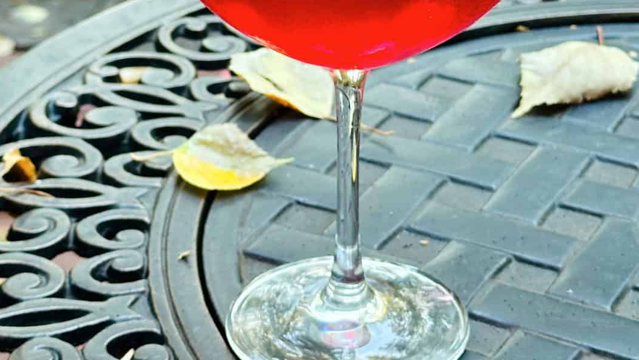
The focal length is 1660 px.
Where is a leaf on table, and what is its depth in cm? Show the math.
Location: (223, 159)
Opposite edges: (172, 156), (288, 162)
Span in the image = √((288 − 172)² + (162 − 156)²) = 116 px
Actual span ≈ 3.7 cm
Distance from the camera = focal length × actual span ÷ span in the image = 1660 × 3.7 ÷ 116 = 52.9 cm
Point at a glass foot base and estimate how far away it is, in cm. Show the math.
Location: (348, 337)
Opposite edges: (226, 326), (467, 333)
Span in the image = √((467 − 226)² + (333 − 326)²) = 241 px
Actual span ≈ 6.9 cm
Distance from the camera = focal length × actual span ÷ span in the image = 1660 × 6.9 ÷ 241 = 47.5 cm
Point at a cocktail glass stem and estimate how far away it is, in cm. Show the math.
Location: (347, 196)
Opposite edges: (347, 309), (349, 70)
Span in the image = √((349 − 347)² + (309 − 70)²) = 239 px
Actual span ≈ 6.7 cm
Distance from the camera = focal length × actual span ÷ span in the image = 1660 × 6.7 ÷ 239 = 46.5 cm
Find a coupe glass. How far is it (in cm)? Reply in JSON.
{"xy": [348, 39], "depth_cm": 42.7}
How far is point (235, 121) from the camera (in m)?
0.55
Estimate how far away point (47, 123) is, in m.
0.55
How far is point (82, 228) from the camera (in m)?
0.50
